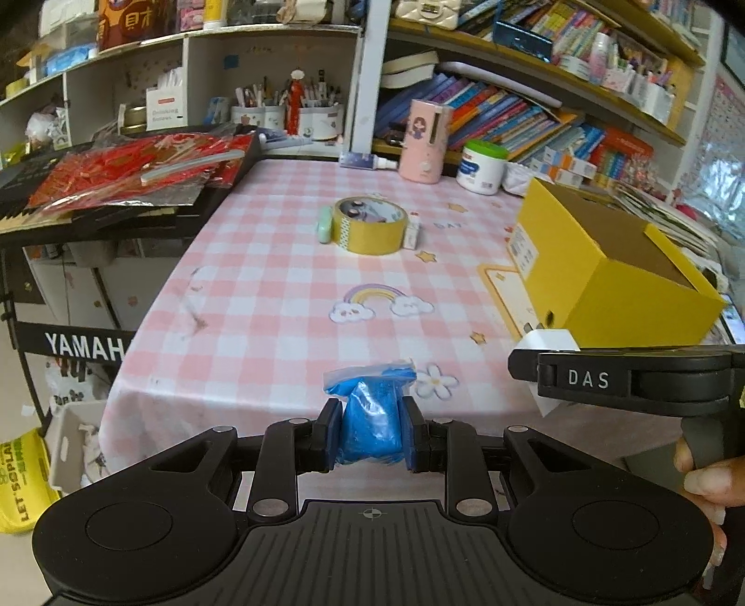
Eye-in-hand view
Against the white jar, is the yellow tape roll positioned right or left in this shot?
left
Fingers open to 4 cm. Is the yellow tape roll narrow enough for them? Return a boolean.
false
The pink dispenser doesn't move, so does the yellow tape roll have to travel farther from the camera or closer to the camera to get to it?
farther
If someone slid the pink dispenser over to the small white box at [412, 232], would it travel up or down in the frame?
down
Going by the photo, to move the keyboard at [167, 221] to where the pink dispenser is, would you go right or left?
right
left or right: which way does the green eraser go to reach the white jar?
right
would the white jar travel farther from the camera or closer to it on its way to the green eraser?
closer
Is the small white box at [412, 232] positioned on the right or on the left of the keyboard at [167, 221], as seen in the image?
right
